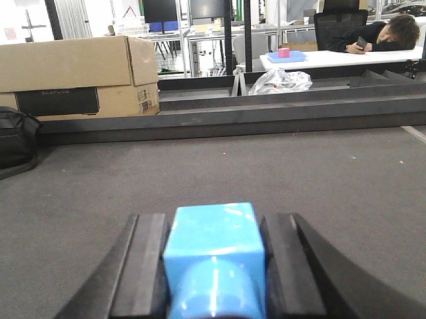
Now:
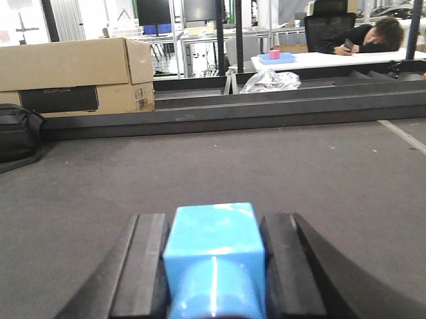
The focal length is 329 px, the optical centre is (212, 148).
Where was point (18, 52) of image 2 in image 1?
[14, 51]
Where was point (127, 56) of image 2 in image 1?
[129, 55]
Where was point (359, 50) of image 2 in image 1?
[372, 49]
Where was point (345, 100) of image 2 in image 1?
[365, 103]
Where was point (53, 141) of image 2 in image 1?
[51, 146]
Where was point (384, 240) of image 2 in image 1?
[421, 272]
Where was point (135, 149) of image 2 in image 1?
[137, 155]
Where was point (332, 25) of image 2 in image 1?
[343, 22]
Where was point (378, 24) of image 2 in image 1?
[392, 21]
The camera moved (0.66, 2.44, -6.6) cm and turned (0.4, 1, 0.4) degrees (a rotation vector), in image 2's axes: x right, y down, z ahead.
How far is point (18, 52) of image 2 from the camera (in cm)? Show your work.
Same point in image 1: (14, 51)
Lens distortion: small
With the camera's turn undone = (14, 51) rotated by (-0.4, -1, -0.4) degrees = (6, 54)
Disparity in x = 6 - 18 = -12 px
Pixels from centre = 6 - 212 = -206 px
Depth = (focal length · move right - pixels from centre · move ahead) / disparity = (329 · 0.66 - (-206) · (-6.6)) / (-12) = (217.14 - 1359.6) / (-12) = -1142.46 / (-12) = 95.2 cm
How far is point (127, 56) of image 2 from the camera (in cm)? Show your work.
Same point in image 1: (129, 55)
Lens distortion: small
With the camera's turn undone = (129, 55) rotated by (-0.4, -1, -0.4) degrees = (122, 58)
Disparity in x = 122 - 127 = -5 px, too small to triangulate
Depth by eye ≈ 95.3 cm
